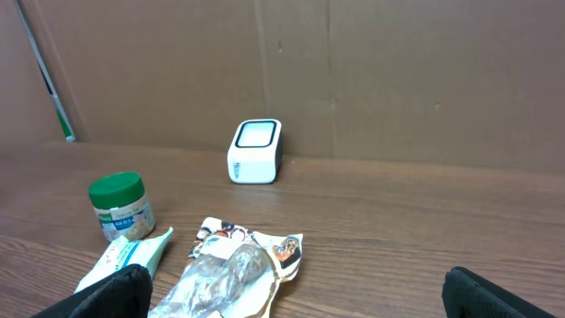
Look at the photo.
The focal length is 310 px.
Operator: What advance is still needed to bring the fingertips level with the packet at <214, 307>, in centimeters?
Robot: 14.2 centimeters.
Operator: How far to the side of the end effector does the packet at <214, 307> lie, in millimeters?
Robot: 83 millimeters left.
